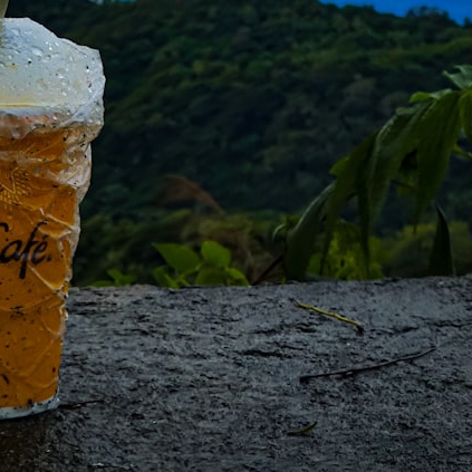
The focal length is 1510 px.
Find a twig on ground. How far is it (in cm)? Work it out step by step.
Pixel: (367, 366)
Endpoints: (300, 381), (434, 350)
Size in pixels = √((434 - 300)² + (381 - 350)²) = 138 px
Physical size ≈ 6.3 cm
Distance = focal length · physical size / size in pixels = 1510 · 6.3 / 138 = 68.9 cm
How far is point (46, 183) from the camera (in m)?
0.613
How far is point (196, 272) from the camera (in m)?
0.965
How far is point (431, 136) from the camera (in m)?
0.806
